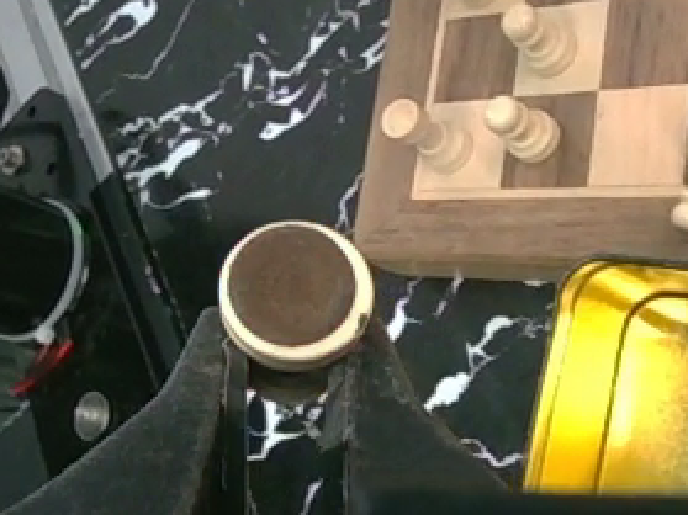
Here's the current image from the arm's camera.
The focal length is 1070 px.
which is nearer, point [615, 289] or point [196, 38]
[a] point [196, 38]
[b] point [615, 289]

[b]

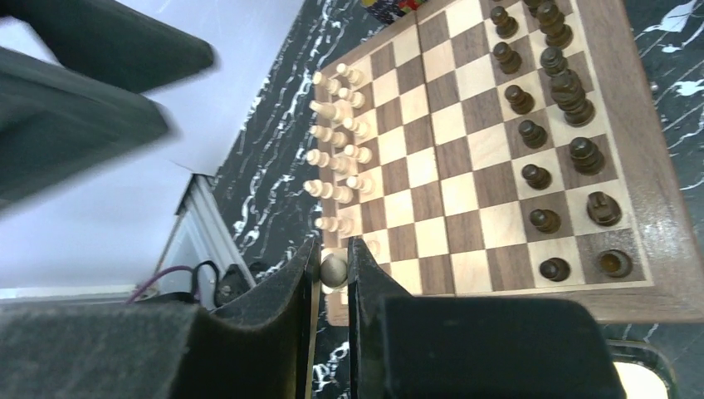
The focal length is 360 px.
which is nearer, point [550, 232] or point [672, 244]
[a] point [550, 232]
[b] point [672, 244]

[b]

